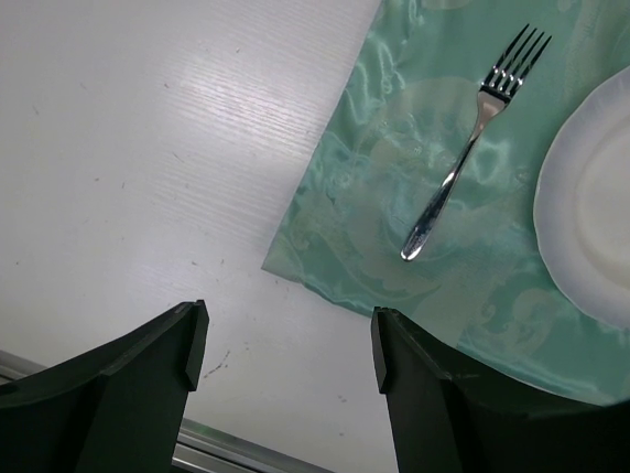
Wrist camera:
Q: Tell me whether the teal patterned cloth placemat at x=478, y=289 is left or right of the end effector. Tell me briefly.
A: Right, as far as I can tell.
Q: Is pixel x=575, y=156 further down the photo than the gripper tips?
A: No.
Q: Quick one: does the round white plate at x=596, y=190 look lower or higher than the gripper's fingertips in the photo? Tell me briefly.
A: The round white plate at x=596, y=190 is higher in the photo.
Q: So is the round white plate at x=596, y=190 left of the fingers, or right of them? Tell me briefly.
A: Should be right.
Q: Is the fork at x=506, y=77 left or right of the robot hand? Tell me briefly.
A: Hmm, right.
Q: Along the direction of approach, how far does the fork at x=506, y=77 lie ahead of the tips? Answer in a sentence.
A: That'd be 0.235 metres.
